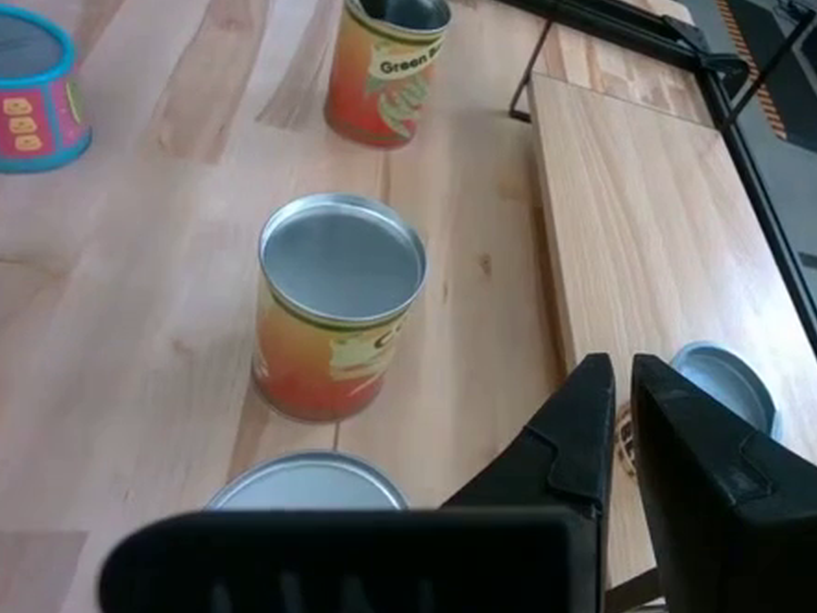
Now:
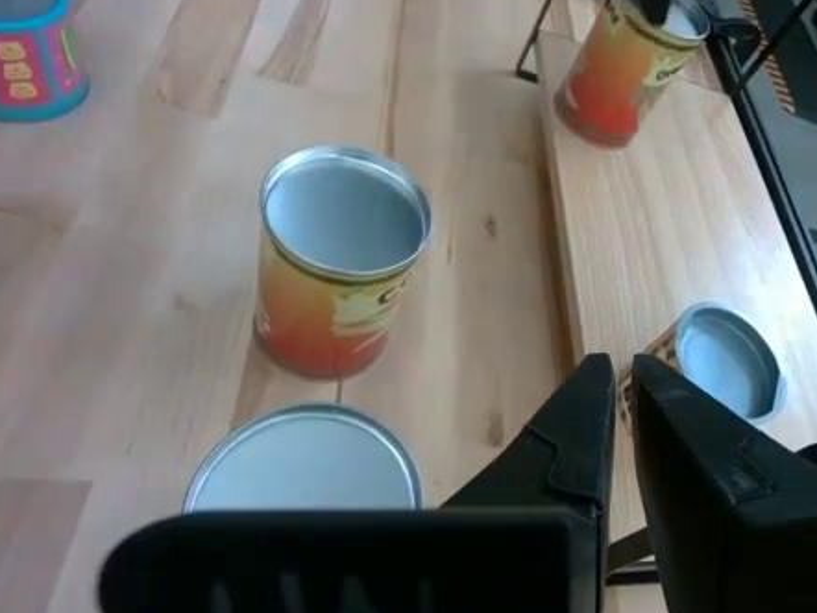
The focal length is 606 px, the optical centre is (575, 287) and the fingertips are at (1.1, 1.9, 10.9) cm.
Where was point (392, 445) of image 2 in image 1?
[389, 492]
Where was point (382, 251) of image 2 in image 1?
[378, 296]
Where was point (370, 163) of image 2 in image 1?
[366, 209]
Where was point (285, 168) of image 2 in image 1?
[284, 216]
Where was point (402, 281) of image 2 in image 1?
[397, 325]
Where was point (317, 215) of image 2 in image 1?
[314, 263]
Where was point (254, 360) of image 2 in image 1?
[251, 404]
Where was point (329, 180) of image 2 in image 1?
[326, 227]
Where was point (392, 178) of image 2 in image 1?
[388, 223]
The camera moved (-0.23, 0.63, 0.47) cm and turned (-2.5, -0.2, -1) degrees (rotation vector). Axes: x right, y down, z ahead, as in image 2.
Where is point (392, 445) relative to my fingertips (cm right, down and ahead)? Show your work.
Same point in image 1: (389, 492)
Lens distortion: small
With the camera's turn undone = (389, 492) rotated by (2.5, 0.2, 1) degrees = (391, 460)
Disparity in y = 460 − 445 = 15 px
Pixels from centre = 460 − 287 = 173 px
Depth = (focal length × move down − pixels from centre × move ahead) ÷ disparity = (606 × 0.63 − 173 × 0.47) ÷ 15 = (381.78 − 81.31) ÷ 15 = 300.47 ÷ 15 = 20.0 cm
Right of the camera = (x − centre x) × depth ÷ focal length = (392 − 575) × 20.0 ÷ 606 = -6.0 cm
Down from the camera = (y − centre y) × depth ÷ focal length = (445 − 287) × 20.0 ÷ 606 = 5.2 cm
Offset = (right, down, depth) − fingertips = (-6.0, 5.2, 20.0) − (1.1, 1.9, 10.9) = (-7.1, 3.3, 9.1) cm
Is that point where the fingertips would close? no
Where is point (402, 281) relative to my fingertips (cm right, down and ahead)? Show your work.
Same point in image 1: (397, 325)
Lens distortion: small
With the camera's turn undone = (397, 325) rotated by (2.5, 0.2, 1) degrees = (399, 295)
Disparity in y = 295 − 281 = 14 px
Pixels from centre = 295 − 287 = 8 px
Depth = (focal length × move down − pixels from centre × move ahead) ÷ disparity = (606 × 0.63 − 8 × 0.47) ÷ 14 = (381.78 − 3.76) ÷ 14 = 378.02 ÷ 14 = 27.0 cm
Right of the camera = (x − centre x) × depth ÷ focal length = (402 − 575) × 27.0 ÷ 606 = -7.7 cm
Down from the camera = (y − centre y) × depth ÷ focal length = (281 − 287) × 27.0 ÷ 606 = -0.3 cm
Offset = (right, down, depth) − fingertips = (-7.7, -0.3, 27.0) − (1.1, 1.9, 10.9) = (-8.8, -2.2, 16.1) cm
Is that point where the fingertips would close? no
